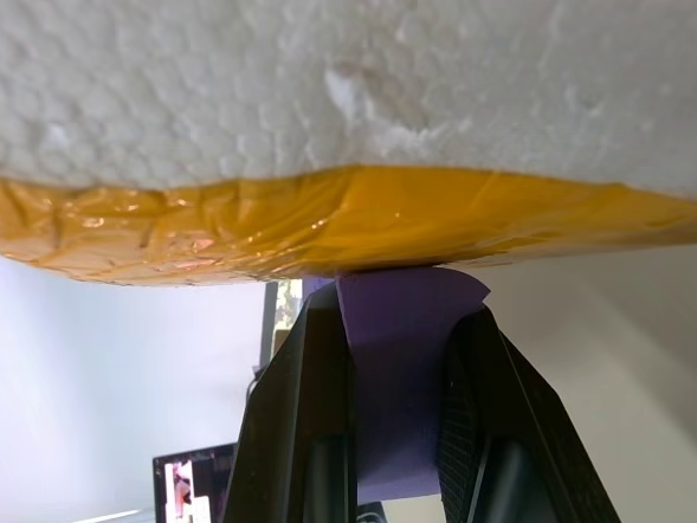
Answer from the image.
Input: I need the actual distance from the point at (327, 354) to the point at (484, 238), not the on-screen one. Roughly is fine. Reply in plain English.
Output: Roughly 1 inch in a straight line.
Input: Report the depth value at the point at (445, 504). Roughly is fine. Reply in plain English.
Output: The camera is 3 inches from the point at (445, 504).
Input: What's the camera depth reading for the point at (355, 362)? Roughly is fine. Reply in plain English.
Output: Looks like 3 inches.
